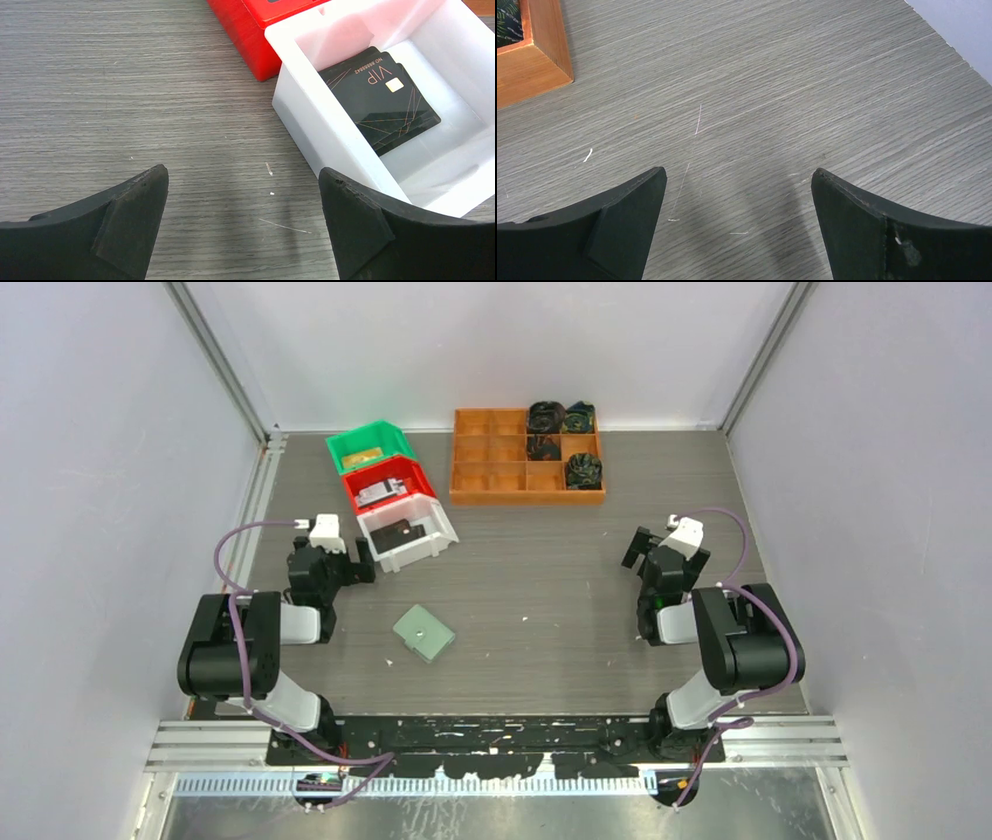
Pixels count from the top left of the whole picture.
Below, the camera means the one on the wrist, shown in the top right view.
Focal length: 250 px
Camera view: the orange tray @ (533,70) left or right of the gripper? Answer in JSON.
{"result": "left"}
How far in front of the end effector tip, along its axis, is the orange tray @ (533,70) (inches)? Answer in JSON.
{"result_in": 3.7}
